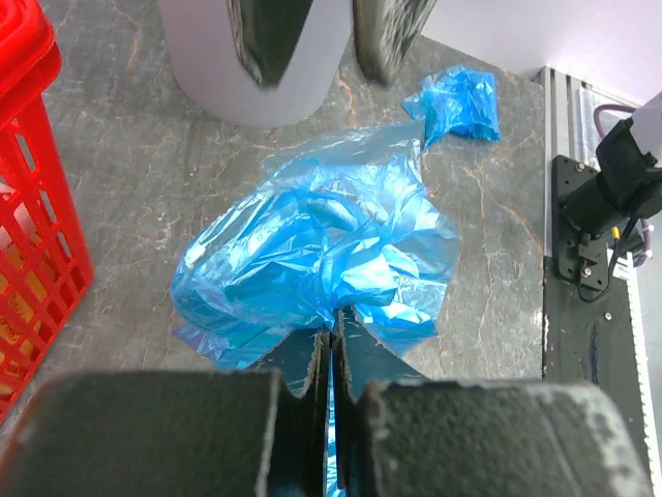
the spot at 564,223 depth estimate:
50.8 centimetres
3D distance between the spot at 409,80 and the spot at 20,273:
51.6 centimetres
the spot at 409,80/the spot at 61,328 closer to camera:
the spot at 61,328
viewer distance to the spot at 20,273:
23.0 centimetres
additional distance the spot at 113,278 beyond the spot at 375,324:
21.6 centimetres
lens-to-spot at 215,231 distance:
13.8 centimetres
